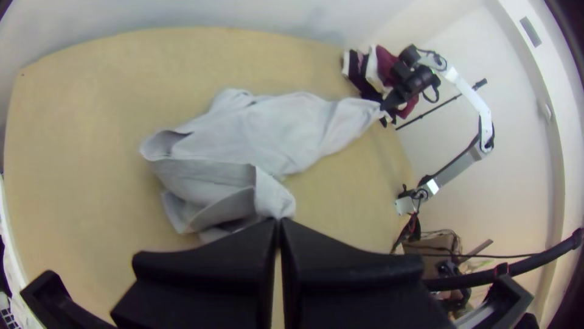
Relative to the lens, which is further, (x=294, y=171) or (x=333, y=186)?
(x=333, y=186)

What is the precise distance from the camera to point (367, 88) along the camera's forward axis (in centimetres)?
69.2

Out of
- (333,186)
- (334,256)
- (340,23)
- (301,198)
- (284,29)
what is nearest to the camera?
(334,256)

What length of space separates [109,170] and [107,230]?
0.089 m

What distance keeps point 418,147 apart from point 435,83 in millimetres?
1512

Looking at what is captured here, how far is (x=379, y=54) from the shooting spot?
0.629 meters

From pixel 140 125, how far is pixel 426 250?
4.313 feet

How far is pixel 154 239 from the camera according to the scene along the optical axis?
0.812 ft

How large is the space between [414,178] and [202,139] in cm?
87.1

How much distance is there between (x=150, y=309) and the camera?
1.20 inches

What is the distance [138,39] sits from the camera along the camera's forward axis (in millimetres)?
319

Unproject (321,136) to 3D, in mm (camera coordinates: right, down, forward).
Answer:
(95, -68, 442)

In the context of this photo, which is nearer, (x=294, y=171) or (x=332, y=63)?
(x=294, y=171)

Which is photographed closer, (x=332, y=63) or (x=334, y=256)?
(x=334, y=256)

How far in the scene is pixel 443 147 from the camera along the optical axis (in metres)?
1.441

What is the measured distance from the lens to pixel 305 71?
57.6 cm

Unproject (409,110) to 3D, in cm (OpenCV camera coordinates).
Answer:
(54.2, -23.7, 71.2)

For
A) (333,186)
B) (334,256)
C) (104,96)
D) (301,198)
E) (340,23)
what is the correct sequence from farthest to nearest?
(340,23)
(333,186)
(301,198)
(104,96)
(334,256)

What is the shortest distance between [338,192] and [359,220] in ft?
0.319

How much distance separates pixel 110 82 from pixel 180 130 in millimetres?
191

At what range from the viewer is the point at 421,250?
2.977 feet

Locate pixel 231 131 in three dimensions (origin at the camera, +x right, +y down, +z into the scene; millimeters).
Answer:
(-72, -59, 322)

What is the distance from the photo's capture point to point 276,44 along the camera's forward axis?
55.7 cm
